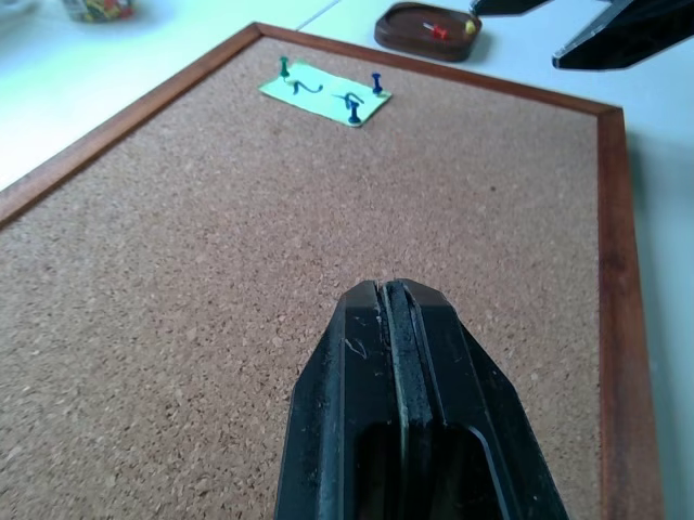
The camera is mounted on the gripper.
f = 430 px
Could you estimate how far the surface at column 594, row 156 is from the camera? Approx. 25.8cm.
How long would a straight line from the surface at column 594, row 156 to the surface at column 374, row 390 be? Approx. 25.8cm.
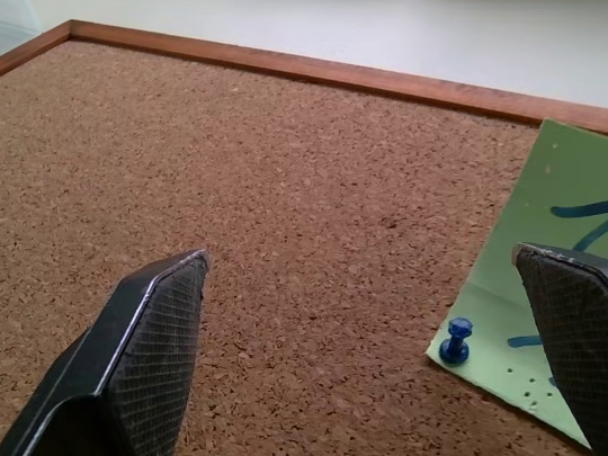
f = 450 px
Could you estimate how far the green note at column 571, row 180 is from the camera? Approx. 11.6cm.
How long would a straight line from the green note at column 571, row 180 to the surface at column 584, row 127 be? Approx. 7.5cm.
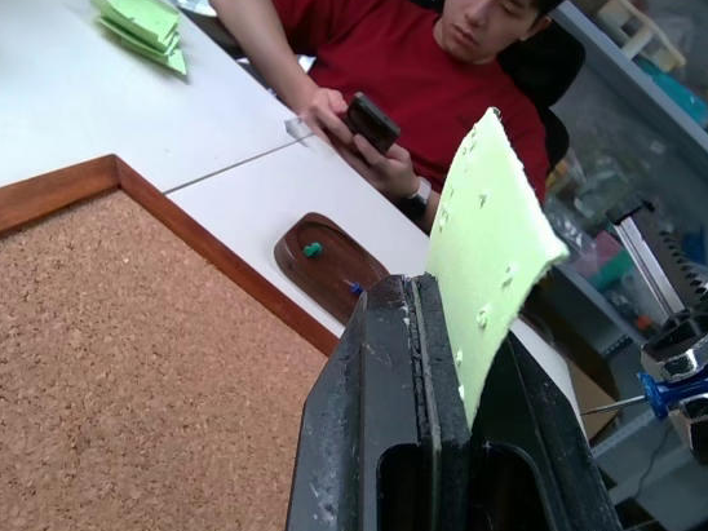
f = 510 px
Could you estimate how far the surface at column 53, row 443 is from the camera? Approx. 15.9cm.
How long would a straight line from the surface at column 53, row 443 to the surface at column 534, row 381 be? Approx. 15.3cm.
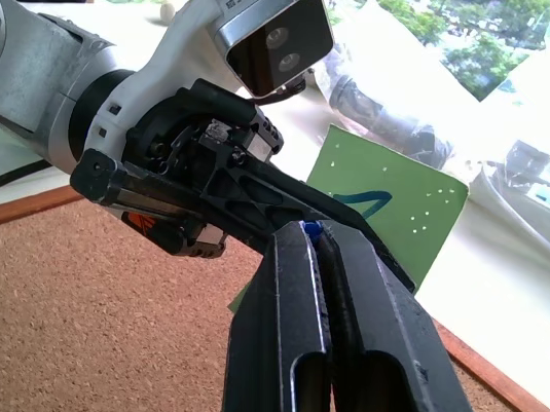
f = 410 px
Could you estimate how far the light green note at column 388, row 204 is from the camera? Approx. 14.1cm.
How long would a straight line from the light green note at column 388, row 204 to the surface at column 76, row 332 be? Approx. 18.2cm.
